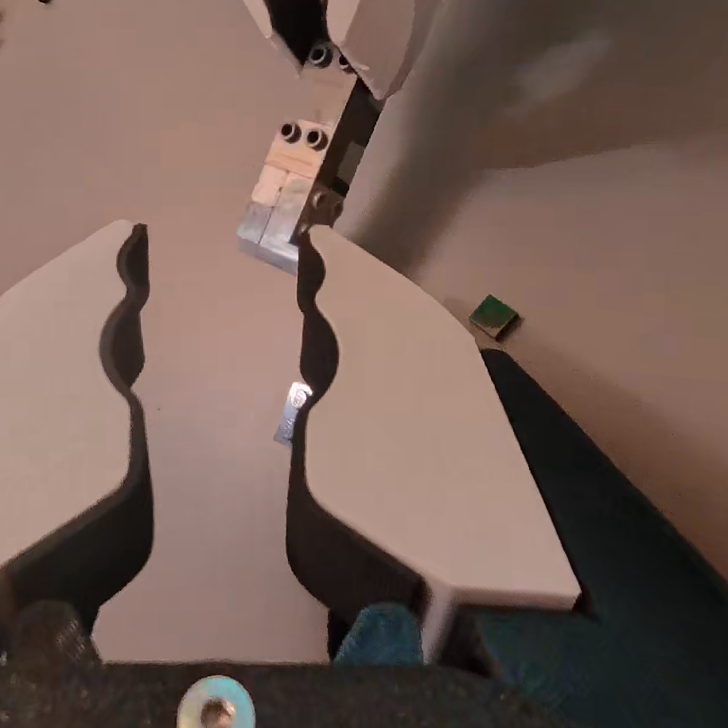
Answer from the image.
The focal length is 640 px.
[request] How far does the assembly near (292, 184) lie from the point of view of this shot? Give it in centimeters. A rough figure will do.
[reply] 15 centimeters
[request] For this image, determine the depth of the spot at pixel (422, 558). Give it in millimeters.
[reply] 71 millimeters
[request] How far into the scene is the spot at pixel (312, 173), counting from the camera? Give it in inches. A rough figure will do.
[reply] 6 inches
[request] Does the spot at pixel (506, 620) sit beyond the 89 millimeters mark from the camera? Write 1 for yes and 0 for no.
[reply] 0
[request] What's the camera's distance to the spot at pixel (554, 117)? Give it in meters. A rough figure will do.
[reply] 0.17 meters
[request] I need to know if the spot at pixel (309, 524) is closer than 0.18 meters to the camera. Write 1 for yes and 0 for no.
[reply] 1
